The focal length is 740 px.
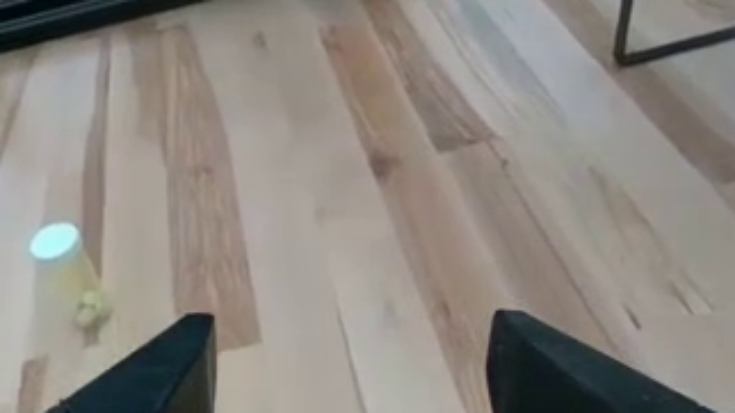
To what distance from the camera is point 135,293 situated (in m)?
0.429

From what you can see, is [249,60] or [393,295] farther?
[249,60]

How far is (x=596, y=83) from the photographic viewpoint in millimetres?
521

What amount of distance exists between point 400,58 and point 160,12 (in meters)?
0.259

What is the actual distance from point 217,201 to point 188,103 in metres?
0.125

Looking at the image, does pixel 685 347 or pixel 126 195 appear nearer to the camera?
pixel 685 347

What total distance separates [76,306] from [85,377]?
43 mm

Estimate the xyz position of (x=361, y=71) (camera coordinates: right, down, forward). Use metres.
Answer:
(-0.006, -0.102, 0.568)

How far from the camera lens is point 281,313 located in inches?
15.95

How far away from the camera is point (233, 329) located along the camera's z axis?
40.1cm

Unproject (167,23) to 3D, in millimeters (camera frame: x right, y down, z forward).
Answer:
(-186, -169, 673)

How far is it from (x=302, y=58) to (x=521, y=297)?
292 mm

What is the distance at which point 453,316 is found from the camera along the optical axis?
1.286 ft

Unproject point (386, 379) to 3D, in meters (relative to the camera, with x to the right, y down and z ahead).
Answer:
(0.008, 0.086, 0.368)

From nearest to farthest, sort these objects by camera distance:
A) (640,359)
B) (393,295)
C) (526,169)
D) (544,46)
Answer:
(640,359) → (393,295) → (526,169) → (544,46)

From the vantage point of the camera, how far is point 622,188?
0.445 m

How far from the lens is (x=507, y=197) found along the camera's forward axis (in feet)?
1.481

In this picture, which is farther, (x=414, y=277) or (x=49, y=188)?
(x=49, y=188)

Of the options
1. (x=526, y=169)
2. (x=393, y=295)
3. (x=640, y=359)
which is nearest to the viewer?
(x=640, y=359)

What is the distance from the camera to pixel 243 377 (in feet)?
1.238

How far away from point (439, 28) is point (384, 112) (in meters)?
0.113

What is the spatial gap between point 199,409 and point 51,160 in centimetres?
50.3

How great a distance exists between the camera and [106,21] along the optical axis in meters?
0.687
